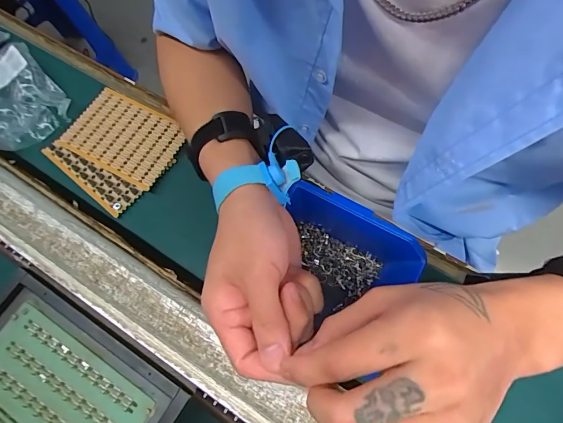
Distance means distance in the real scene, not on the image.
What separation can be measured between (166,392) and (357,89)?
29.2cm

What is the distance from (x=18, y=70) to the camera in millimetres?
469

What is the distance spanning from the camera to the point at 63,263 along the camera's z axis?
1.041 feet

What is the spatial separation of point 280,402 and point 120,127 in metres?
0.338

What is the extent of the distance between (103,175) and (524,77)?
15.28 inches

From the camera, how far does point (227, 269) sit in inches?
9.55

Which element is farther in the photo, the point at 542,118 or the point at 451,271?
the point at 451,271

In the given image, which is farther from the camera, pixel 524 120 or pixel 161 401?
pixel 161 401

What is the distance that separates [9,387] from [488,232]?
1.522 feet

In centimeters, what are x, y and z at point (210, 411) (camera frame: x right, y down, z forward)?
(-6.5, 18.2, 34.6)

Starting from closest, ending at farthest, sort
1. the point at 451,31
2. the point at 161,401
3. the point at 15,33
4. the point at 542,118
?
the point at 542,118, the point at 451,31, the point at 161,401, the point at 15,33

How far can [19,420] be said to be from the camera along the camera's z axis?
285 mm

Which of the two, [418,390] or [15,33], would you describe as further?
[15,33]

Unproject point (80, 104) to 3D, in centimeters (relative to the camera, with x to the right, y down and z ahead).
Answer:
(-24.6, -13.1, 46.4)

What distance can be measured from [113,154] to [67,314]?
0.183 metres

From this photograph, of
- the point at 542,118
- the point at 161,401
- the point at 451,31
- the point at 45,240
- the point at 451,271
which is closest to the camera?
the point at 542,118

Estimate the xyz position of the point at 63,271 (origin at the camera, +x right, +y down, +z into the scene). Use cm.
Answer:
(-18.3, 5.0, 31.8)

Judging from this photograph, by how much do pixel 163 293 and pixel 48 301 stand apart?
98 mm

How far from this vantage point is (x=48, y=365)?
29.7 centimetres

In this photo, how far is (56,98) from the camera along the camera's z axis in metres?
0.454

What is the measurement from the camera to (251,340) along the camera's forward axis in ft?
0.792

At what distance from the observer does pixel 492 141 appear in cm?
22.1

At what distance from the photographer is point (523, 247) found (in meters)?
0.561
